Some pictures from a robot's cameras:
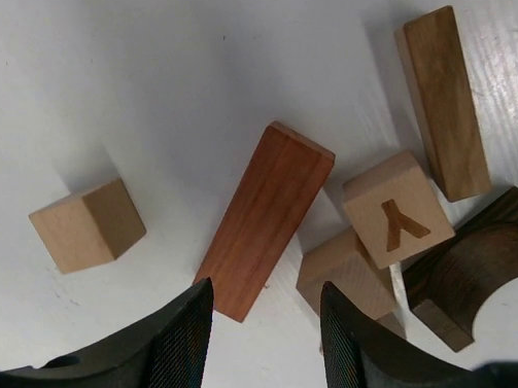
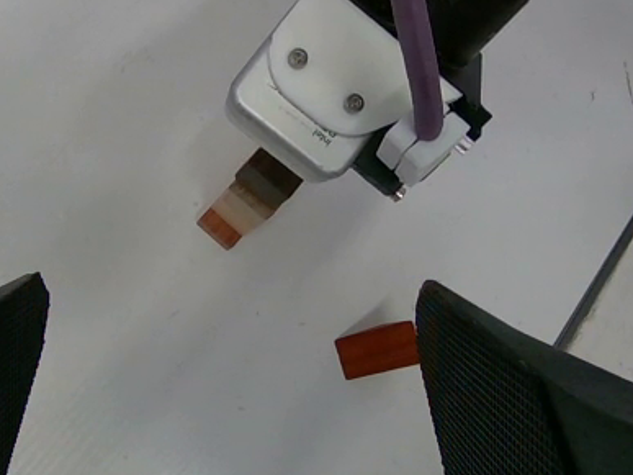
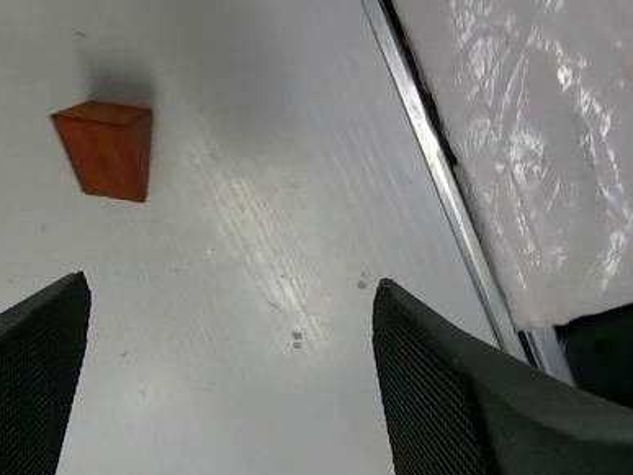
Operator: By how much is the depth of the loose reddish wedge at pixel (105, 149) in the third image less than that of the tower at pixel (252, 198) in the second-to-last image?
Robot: 12.1 cm
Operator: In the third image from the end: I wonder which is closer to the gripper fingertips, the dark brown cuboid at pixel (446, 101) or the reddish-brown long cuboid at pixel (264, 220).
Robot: the reddish-brown long cuboid
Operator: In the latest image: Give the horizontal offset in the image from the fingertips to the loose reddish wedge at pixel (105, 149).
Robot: left by 5.3 cm
